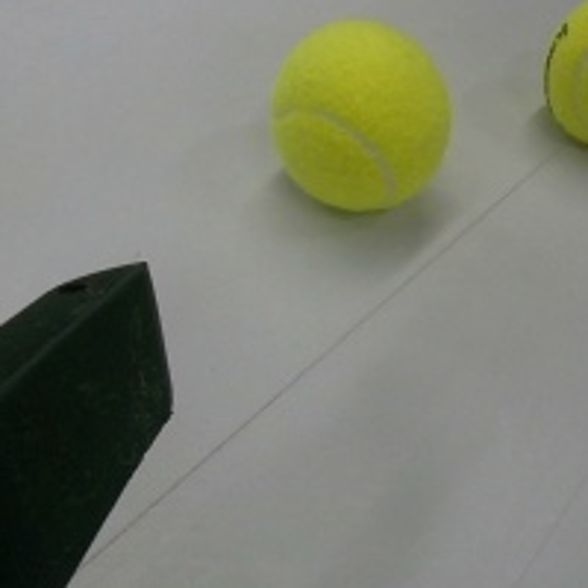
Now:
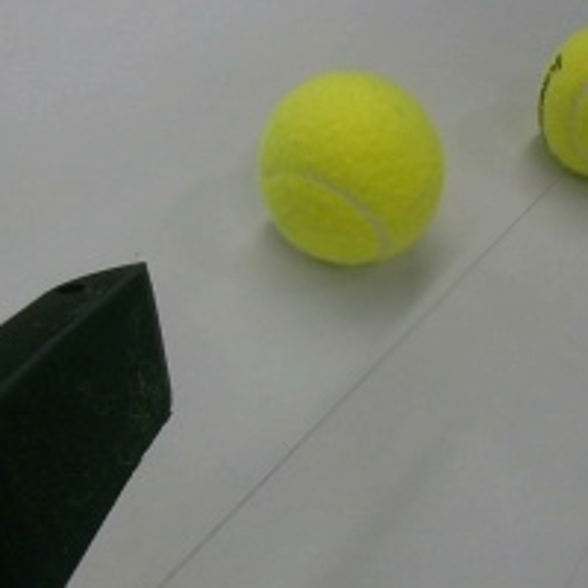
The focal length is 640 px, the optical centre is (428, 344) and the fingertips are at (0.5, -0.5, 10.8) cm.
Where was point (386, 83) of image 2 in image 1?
[399, 33]
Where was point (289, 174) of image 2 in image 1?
[301, 113]
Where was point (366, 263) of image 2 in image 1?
[372, 210]
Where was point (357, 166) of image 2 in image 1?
[367, 105]
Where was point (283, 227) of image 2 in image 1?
[293, 171]
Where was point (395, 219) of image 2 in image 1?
[402, 161]
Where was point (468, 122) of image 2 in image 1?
[477, 90]
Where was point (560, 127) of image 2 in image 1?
[564, 94]
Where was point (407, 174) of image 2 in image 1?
[415, 117]
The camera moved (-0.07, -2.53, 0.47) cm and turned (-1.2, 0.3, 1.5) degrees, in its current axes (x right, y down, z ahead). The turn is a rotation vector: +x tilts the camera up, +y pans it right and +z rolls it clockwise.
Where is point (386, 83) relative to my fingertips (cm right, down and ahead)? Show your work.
Same point in image 1: (399, 33)
Lens distortion: small
Corrected for the turn = (399, 33) rotated by (1.2, -0.3, -1.5) degrees = (387, 17)
Shift in y = 17 - 83 = -66 px
Pixels from centre = 17 - 344 = -327 px
Depth = (focal length × move down - pixels from centre × move ahead) / shift = (640 × (-2.53) - (-327) × 0.47) / (-66) = (-1619.2 - (-153.69)) / (-66) = -1465.51 / (-66) = 22.2 cm
Right of the camera = (x - centre x) × depth / focal length = (386 - 428) × 22.2 / 640 = -1.5 cm
Down from the camera = (y - centre y) × depth / focal length = (83 - 344) × 22.2 / 640 = -9.1 cm
Offset = (right, down, depth) - fingertips = (-1.5, -9.1, 22.2) - (0.5, -0.5, 10.8) = (-2.0, -8.6, 11.4) cm
Between the fingers? no
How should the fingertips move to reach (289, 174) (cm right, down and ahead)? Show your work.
Same point in image 1: (301, 113)
Lens distortion: small
Corrected for the turn = (301, 113) rotated by (1.2, -0.3, -1.5) degrees = (290, 101)
Shift in y = 101 - 174 = -73 px
Pixels from centre = 101 - 344 = -243 px
Depth = (focal length × move down - pixels from centre × move ahead) / shift = (640 × (-2.53) - (-243) × 0.47) / (-73) = (-1619.2 - (-114.21)) / (-73) = -1504.99 / (-73) = 20.6 cm
Right of the camera = (x - centre x) × depth / focal length = (289 - 428) × 20.6 / 640 = -4.5 cm
Down from the camera = (y - centre y) × depth / focal length = (174 - 344) × 20.6 / 640 = -5.5 cm
Offset = (right, down, depth) - fingertips = (-4.5, -5.5, 20.6) - (0.5, -0.5, 10.8) = (-5.0, -5.0, 9.8) cm
Between the fingers? no
